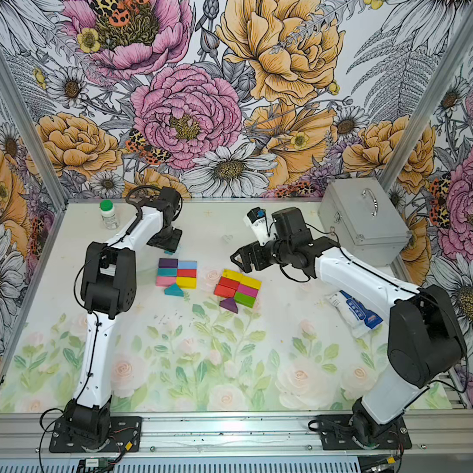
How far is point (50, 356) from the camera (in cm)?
87.3
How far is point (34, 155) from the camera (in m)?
1.080
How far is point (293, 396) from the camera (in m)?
0.813
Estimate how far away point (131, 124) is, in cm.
103.5
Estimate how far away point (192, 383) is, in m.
0.831
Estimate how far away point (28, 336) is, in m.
0.919
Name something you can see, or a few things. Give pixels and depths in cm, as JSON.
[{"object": "red block", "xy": [231, 284], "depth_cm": 100.2}, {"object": "yellow block long", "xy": [244, 280], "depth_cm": 101.9}, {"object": "magenta block", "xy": [244, 289], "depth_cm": 98.9}, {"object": "purple triangle block", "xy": [228, 304], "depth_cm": 95.0}, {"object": "green block", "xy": [240, 298], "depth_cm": 97.8}, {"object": "teal block", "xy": [174, 290], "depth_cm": 98.0}]
